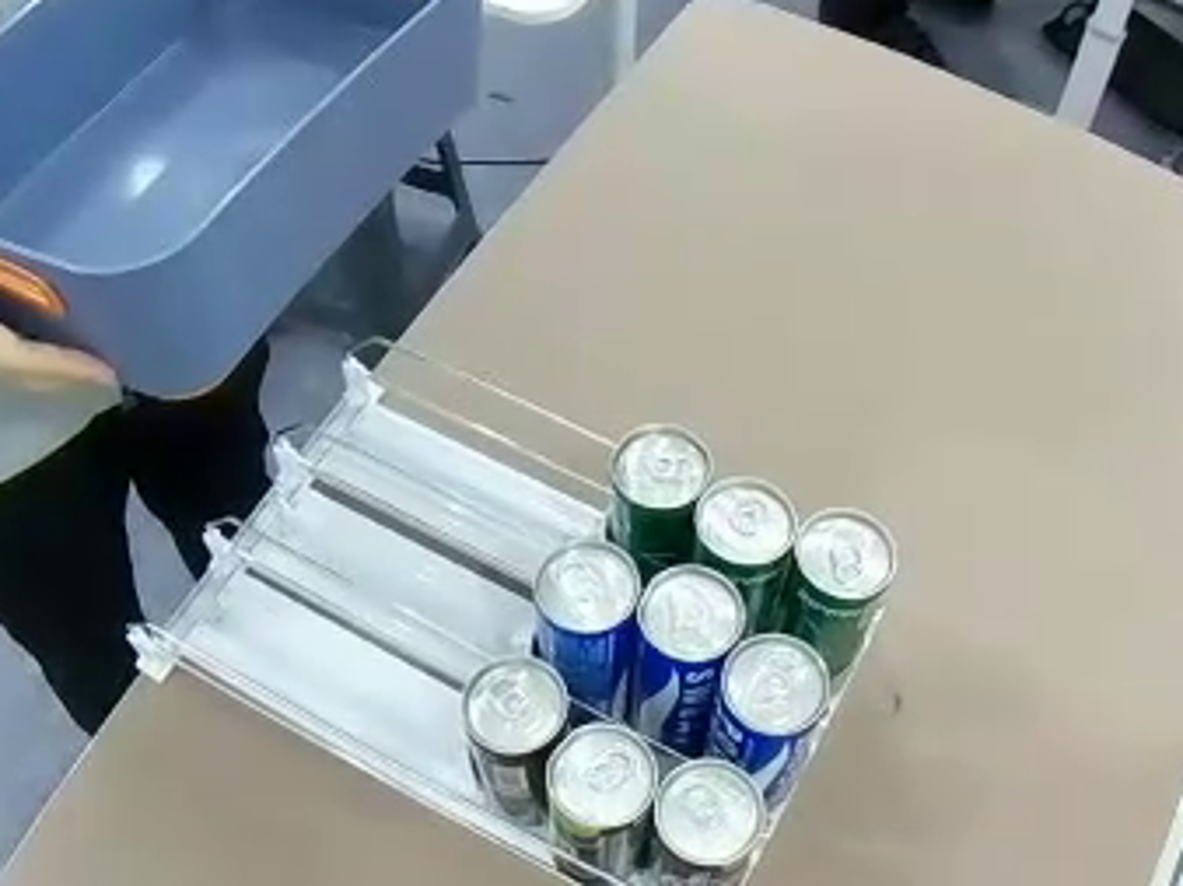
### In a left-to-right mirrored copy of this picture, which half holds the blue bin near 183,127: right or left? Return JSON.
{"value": "right"}

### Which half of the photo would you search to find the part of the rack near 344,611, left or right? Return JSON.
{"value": "left"}

